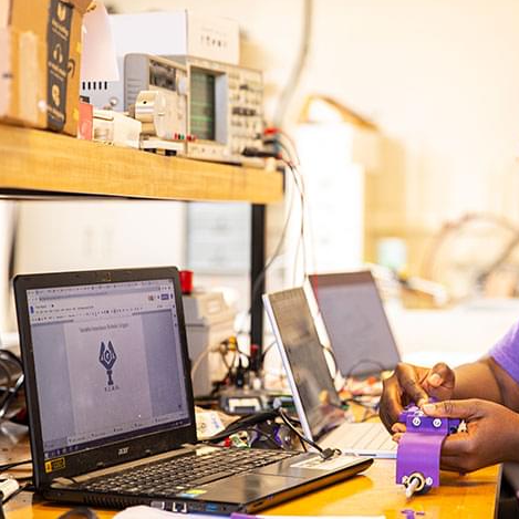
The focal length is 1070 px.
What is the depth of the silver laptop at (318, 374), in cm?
187.0
